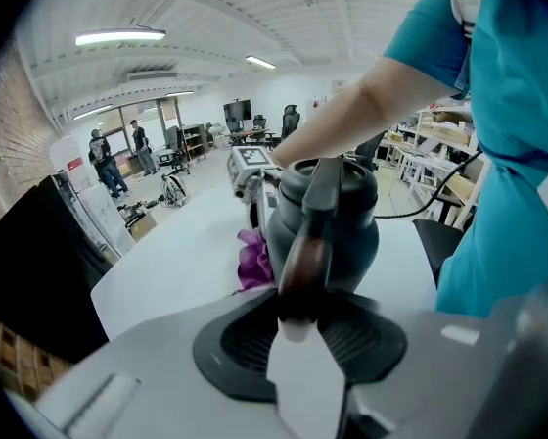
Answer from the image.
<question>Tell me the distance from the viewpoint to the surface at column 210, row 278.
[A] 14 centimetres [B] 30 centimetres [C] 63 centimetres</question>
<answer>B</answer>
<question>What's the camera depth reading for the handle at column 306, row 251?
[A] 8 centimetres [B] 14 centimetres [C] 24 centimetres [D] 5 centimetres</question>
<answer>A</answer>
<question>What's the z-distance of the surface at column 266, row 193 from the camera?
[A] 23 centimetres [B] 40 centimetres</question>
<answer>A</answer>
